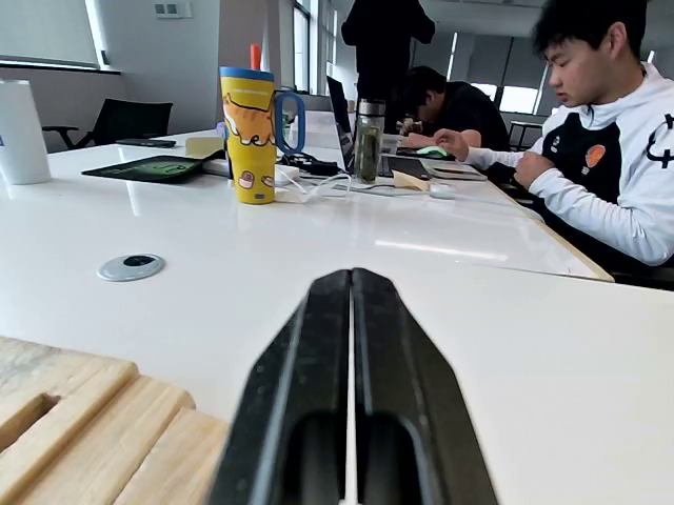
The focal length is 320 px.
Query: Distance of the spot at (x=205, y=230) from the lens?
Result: 44.1 centimeters
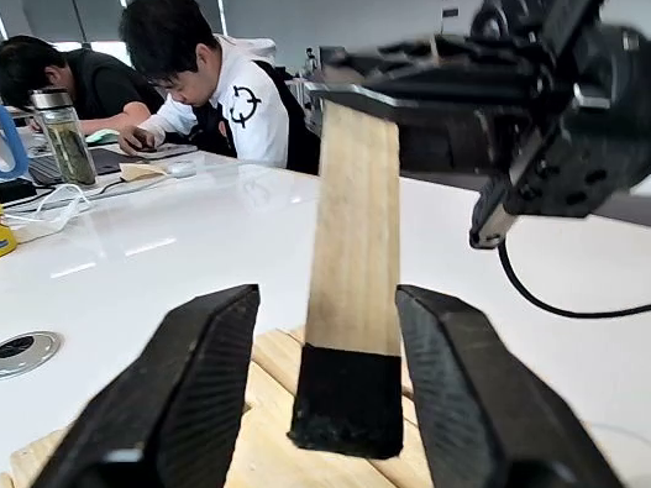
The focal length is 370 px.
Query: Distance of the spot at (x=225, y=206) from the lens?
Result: 61.6 centimeters
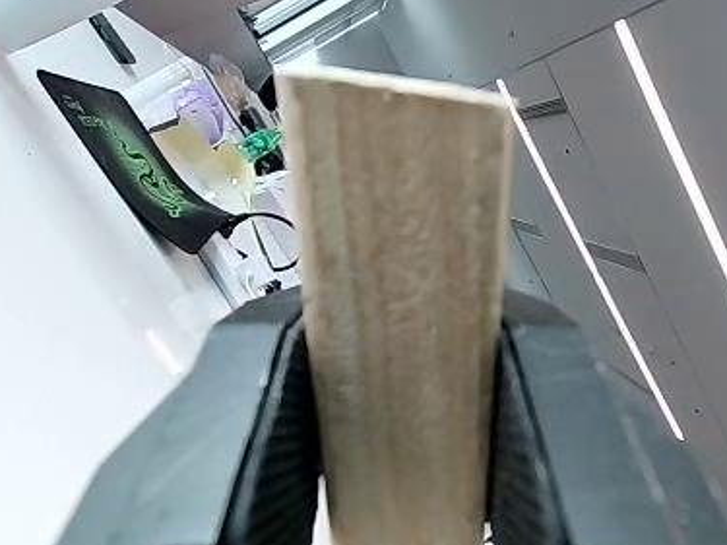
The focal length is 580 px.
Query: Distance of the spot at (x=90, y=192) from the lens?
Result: 55.7 centimeters
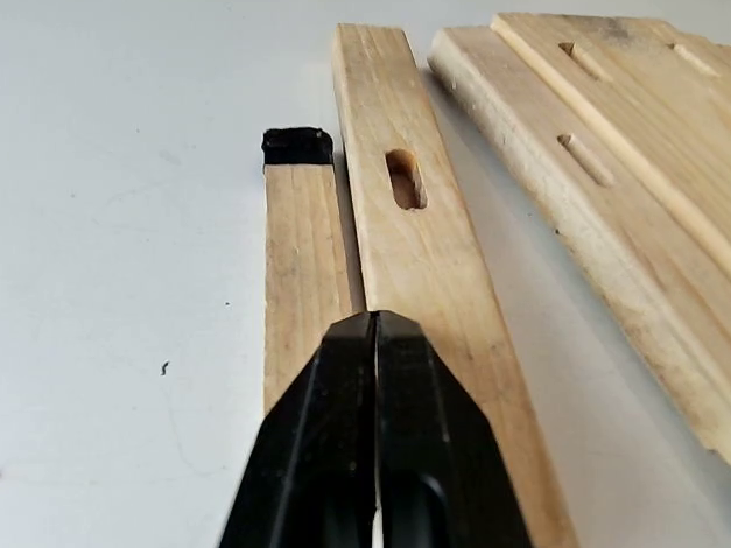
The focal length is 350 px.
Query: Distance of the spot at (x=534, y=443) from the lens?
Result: 8.1 centimeters
